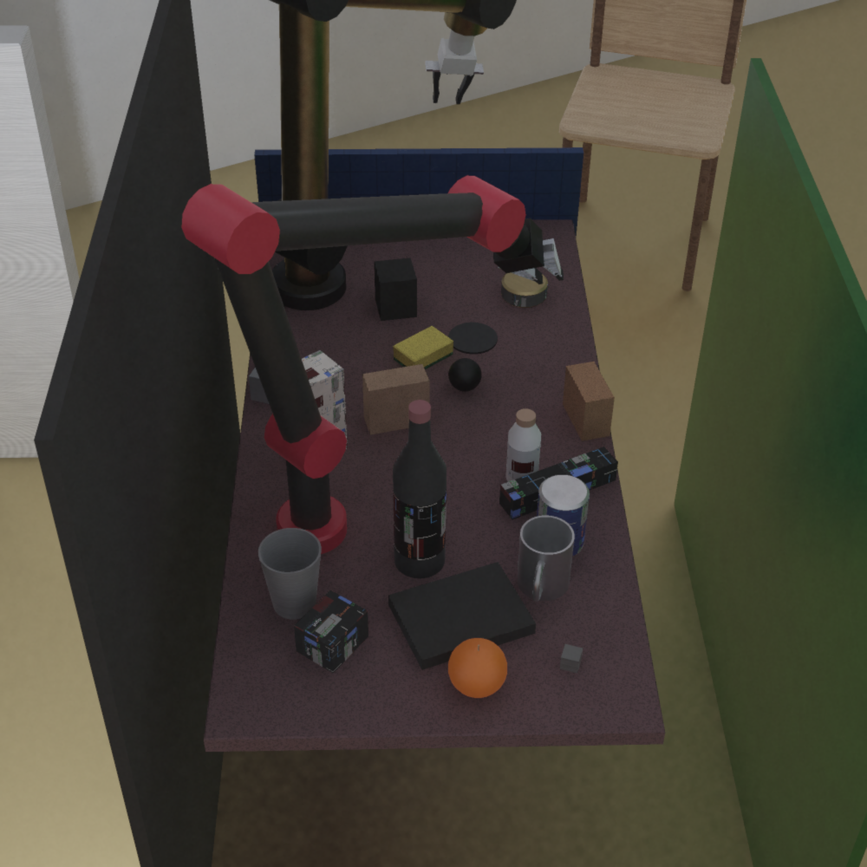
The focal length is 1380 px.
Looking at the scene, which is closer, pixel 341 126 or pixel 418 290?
pixel 418 290

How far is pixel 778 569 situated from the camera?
2.412m

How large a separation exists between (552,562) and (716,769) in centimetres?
103.0

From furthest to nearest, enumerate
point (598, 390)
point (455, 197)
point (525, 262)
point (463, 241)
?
point (463, 241), point (598, 390), point (525, 262), point (455, 197)

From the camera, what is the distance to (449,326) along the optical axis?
2.498 metres

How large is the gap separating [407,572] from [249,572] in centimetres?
23.4

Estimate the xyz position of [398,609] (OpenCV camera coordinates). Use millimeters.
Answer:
(-50, 251, 1965)

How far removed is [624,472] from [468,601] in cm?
150.4

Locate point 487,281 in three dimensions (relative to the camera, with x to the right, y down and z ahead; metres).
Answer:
(0.102, -0.286, 2.602)

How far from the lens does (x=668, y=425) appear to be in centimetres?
354.6

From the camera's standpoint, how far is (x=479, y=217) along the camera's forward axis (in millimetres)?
1926

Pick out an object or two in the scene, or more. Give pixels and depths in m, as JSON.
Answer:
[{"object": "can", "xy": [523, 290], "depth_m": 2.521}, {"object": "cube", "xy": [570, 658], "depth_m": 1.899}]

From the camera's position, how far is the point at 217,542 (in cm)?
273.1

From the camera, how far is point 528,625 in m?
1.946

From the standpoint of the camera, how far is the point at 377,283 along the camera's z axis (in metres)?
2.487

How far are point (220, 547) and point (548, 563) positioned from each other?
101.6 cm

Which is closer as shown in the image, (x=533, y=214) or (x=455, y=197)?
(x=455, y=197)

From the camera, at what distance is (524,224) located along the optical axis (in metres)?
2.064
